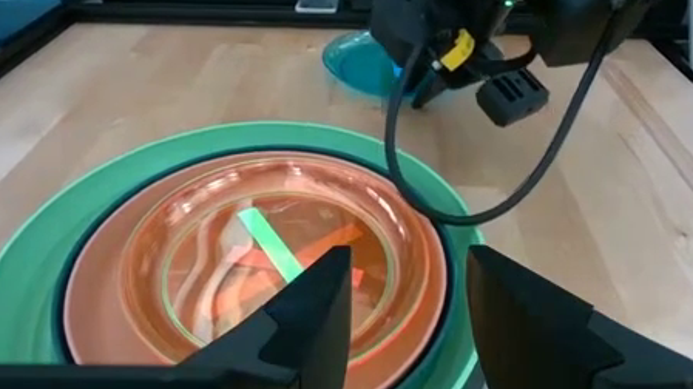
**Question:** Distance of the translucent orange plate located at (195, 243) from the lens in m?
**Answer:** 0.283 m

**Question:** What's the range from the camera to the dark teal plate located at (60, 315) in m?
**Answer:** 0.225 m

**Question:** ok so the point at (169, 121) and the light green plate located at (25, 303), which one is further away from the camera in this shot
**Answer:** The point at (169, 121)

**Question:** Now find how far the translucent orange plate located at (195, 243) is from the dark teal plate located at (60, 315). I need it in m.
**Answer:** 0.077 m

**Question:** Compare the point at (630, 386) with the point at (497, 93): which one is closer to the camera?
**Answer:** The point at (630, 386)

**Question:** Tell me the distance from the viewpoint to the point at (490, 79). I need it in m.
**Answer:** 0.353 m

**Question:** How much distance separates the camera from the point at (442, 267) in m?
**Answer:** 0.252 m

